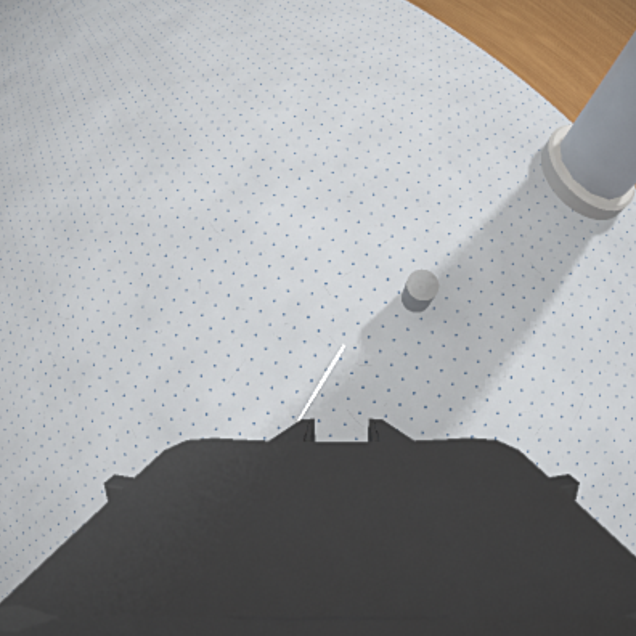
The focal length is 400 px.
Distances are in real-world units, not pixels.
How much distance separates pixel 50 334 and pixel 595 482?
427 mm

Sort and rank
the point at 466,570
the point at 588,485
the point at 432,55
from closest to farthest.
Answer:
1. the point at 466,570
2. the point at 588,485
3. the point at 432,55

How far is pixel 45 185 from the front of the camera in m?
0.318

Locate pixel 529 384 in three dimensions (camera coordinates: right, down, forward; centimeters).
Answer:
(14.1, 4.6, 23.8)

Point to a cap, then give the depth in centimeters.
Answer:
[419, 291], 23.3 centimeters

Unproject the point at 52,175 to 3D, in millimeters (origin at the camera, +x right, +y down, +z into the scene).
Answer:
(-268, -138, 320)

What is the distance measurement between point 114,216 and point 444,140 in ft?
0.919

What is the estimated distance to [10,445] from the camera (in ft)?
0.835

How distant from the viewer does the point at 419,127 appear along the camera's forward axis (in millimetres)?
297

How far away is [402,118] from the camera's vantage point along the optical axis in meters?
0.301

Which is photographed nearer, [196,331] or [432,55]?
[196,331]

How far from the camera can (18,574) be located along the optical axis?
22.5 cm

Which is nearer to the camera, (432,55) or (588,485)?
(588,485)

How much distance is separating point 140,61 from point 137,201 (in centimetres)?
20.4

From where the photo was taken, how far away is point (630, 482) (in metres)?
0.211

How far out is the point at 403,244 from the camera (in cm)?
27.0

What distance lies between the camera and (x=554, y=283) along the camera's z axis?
0.834 feet

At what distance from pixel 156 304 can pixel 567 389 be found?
298mm
